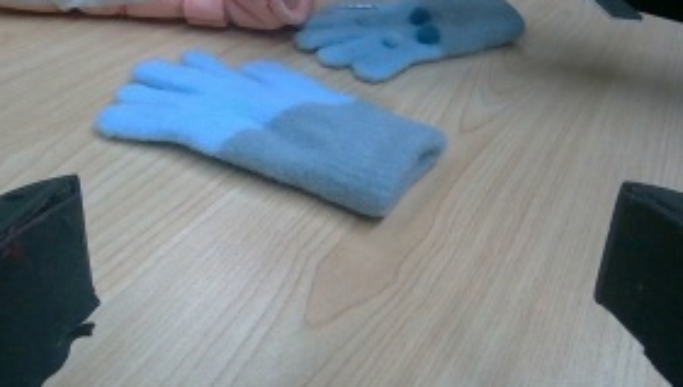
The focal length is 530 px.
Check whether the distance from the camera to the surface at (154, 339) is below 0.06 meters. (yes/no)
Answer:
no
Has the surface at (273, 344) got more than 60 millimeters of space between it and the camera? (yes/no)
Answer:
yes
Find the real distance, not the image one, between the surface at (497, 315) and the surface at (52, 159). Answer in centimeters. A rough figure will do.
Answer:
17
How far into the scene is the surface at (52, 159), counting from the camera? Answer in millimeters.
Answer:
190
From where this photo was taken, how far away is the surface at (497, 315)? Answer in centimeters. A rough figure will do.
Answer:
17
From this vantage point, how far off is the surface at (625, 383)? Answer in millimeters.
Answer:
154
